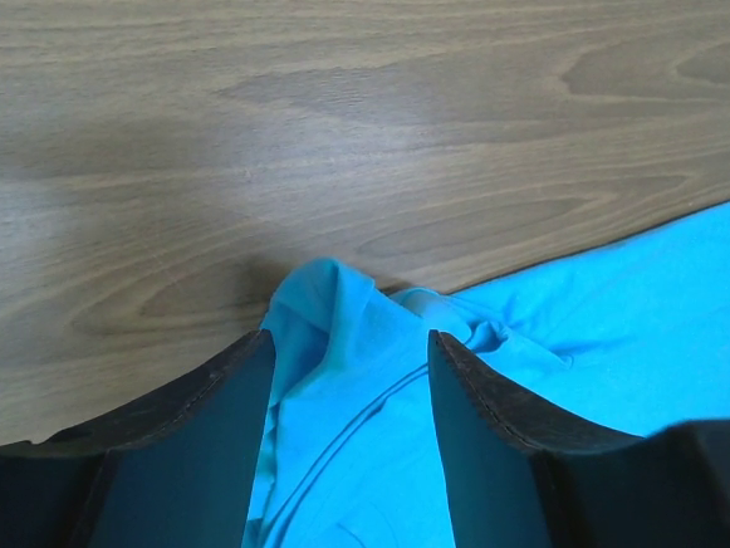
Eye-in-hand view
depth at the spot at column 591, row 60 (inches): 11.1
less depth (the spot at column 152, row 519 vs the spot at column 417, row 195): spot at column 152, row 519
proximity winner the spot at column 474, row 332 vs the spot at column 241, row 383: spot at column 241, row 383
depth at the spot at column 109, row 180 (inches): 7.0
the spot at column 128, row 57 camera distance (inches): 6.9
dist the spot at column 417, row 195 to the spot at column 474, row 332 (inches): 2.8
